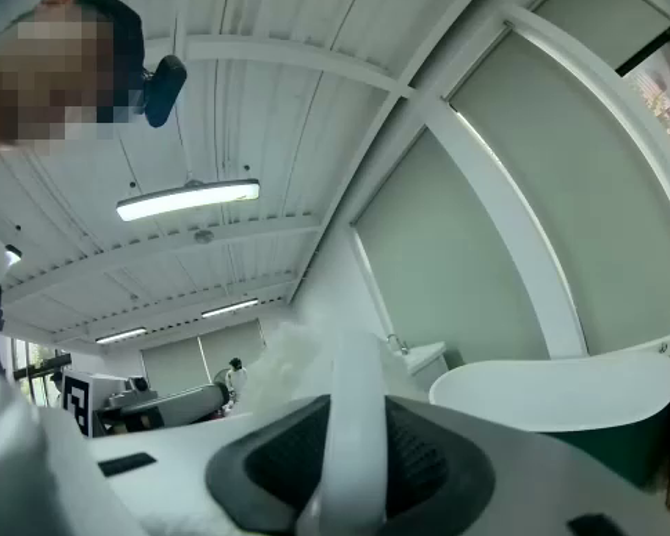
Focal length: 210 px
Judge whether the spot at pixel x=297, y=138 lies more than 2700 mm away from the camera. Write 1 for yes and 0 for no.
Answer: 0
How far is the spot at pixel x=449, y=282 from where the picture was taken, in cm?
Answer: Roughly 161.1 cm from the viewpoint.
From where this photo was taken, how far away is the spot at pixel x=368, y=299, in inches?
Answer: It's 97.6 in away.
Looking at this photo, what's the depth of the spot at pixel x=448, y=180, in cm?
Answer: Around 147.7 cm.
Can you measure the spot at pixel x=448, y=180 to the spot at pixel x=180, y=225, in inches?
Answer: Estimated: 105.1 in.
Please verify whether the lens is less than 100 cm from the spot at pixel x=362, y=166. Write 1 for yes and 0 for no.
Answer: 0
